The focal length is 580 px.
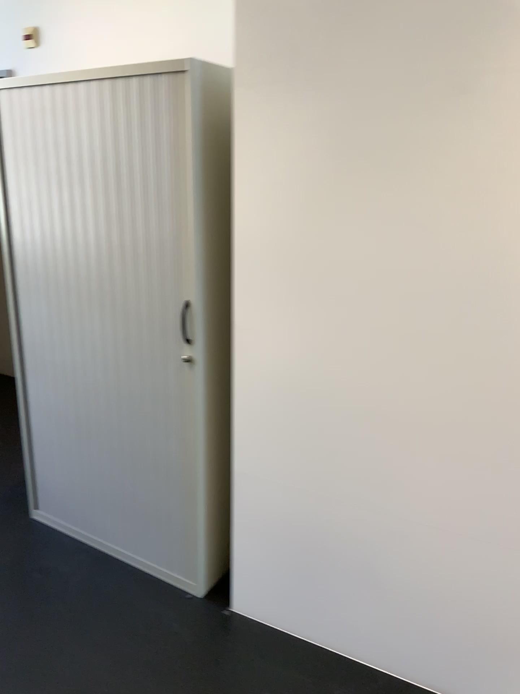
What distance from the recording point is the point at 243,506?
2.03m

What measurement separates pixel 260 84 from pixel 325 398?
0.94 metres

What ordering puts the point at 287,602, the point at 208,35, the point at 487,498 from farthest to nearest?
the point at 208,35 → the point at 287,602 → the point at 487,498

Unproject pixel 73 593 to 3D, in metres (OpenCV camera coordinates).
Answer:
(-0.71, 0.97, 2.21)

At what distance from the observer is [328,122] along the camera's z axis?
1576 millimetres

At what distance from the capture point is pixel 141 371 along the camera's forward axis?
2133 millimetres

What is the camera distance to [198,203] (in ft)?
6.08

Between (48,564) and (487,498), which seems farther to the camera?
(48,564)

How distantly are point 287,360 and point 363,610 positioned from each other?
86 cm

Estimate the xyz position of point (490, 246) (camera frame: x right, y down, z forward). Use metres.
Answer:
(0.58, -0.23, 1.45)

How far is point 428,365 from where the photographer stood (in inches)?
63.1

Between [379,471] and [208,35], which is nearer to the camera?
[379,471]

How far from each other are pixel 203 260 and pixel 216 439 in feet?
2.26

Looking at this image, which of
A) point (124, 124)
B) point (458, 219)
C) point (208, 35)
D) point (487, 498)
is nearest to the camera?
point (458, 219)

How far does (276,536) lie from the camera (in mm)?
1996

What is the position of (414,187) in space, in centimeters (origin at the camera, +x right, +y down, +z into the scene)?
(41, -40, 151)

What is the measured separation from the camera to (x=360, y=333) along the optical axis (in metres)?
1.68

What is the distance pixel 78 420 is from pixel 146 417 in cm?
40

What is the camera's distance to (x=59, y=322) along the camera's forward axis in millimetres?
2318

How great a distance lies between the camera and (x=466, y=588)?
1700 millimetres

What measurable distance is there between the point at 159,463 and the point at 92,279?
0.74m

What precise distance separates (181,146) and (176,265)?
38 cm

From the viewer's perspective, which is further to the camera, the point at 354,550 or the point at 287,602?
the point at 287,602
